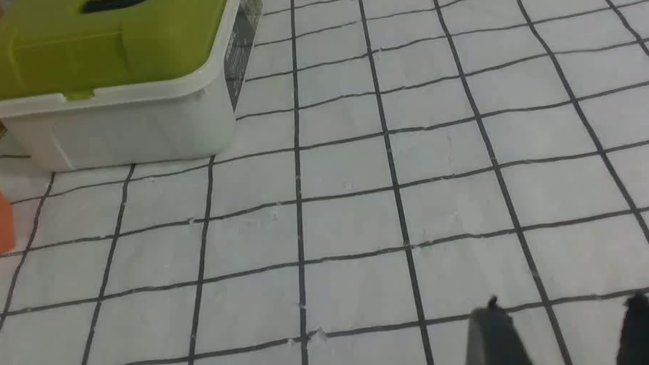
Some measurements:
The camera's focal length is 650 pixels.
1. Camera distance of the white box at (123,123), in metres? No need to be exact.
Approximately 0.35 metres.
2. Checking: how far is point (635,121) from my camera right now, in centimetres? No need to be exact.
Around 34 centimetres.
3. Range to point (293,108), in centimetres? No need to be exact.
41 centimetres, roughly.
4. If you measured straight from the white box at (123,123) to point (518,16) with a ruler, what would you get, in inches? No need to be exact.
Roughly 10 inches.
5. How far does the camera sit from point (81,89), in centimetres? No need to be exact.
33 centimetres or so.
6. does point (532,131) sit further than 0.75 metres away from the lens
No
